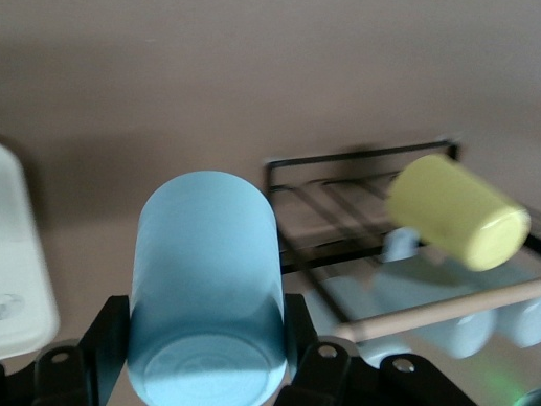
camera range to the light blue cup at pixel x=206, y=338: 0.136m.
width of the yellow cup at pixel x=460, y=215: 0.064m.
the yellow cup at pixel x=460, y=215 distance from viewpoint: 0.301m.
